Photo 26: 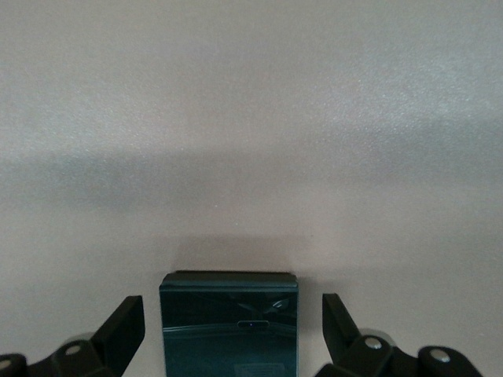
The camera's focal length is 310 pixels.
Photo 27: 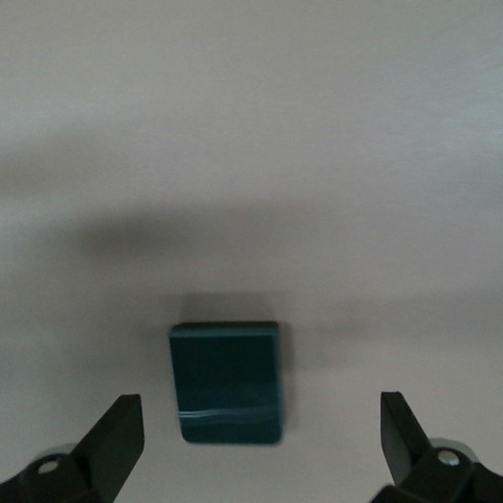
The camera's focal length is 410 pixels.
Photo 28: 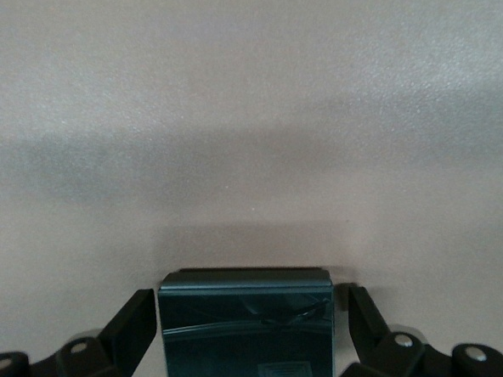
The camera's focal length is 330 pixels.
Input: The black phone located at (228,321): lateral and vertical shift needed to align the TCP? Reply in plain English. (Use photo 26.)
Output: For the TCP to aim directly at the black phone located at (228,321), the required in-plane correction is 1 mm left and 5 mm down.
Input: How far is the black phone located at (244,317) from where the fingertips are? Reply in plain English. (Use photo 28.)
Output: Straight-line range from the fingertips to the black phone located at (244,317): 35 mm.
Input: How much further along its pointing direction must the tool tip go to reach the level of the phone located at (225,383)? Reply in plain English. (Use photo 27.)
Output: The axial distance from the jaws to the phone located at (225,383) is 94 mm.
